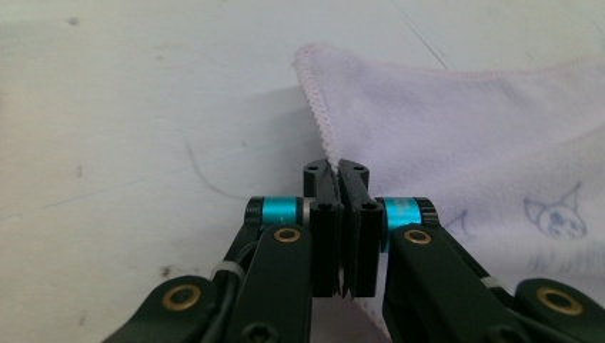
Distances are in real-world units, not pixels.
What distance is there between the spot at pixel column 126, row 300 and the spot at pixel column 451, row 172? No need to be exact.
Looks like 0.13 m.

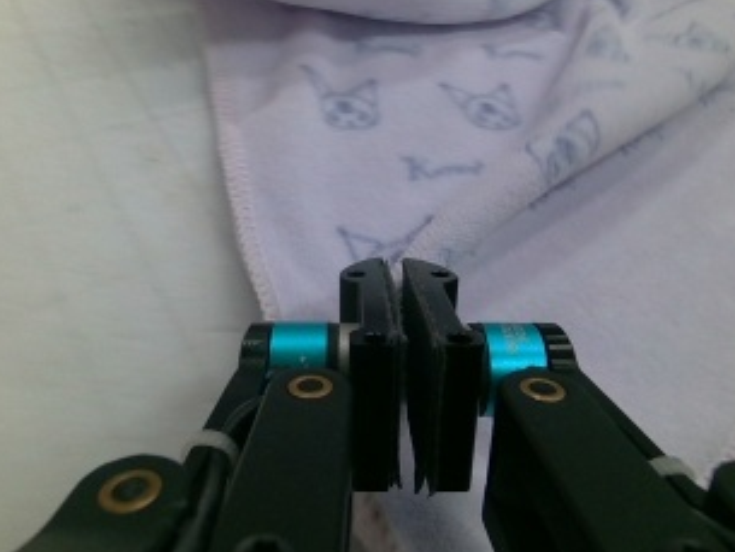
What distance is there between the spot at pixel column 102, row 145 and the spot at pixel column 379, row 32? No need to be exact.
Looks like 0.10 m.

